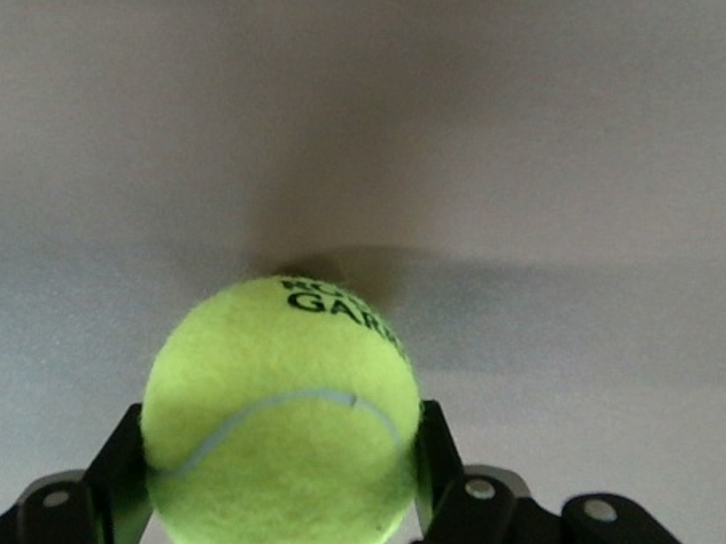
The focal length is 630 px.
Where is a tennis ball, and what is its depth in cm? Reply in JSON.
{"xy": [280, 416], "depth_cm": 11.8}
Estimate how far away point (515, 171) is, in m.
0.14
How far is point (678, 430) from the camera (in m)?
0.18
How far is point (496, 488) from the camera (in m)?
0.11
